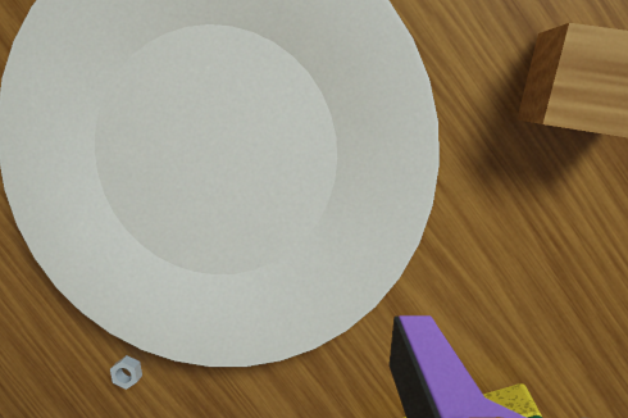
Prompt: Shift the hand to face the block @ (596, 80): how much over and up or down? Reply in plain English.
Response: The end effector points straight at the block @ (596, 80) after shifting 6.4 inches right and 1.4 inches up.

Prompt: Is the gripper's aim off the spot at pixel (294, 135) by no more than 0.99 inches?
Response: No.

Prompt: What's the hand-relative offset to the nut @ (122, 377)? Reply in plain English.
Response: The three-part move needed to put the fingertips on the nut @ (122, 377) is 2.6 inches left, 6.0 inches down and 7.2 inches forward.

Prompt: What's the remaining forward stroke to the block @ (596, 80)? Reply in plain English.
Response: In the pointing direction, the distance still to close between the jaws and the block @ (596, 80) is 5.2 inches.

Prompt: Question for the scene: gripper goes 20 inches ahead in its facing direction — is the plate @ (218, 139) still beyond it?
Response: No.

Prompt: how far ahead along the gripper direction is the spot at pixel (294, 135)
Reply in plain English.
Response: The gripper's remaining advance to be level with the spot at pixel (294, 135) is 7.4 inches.

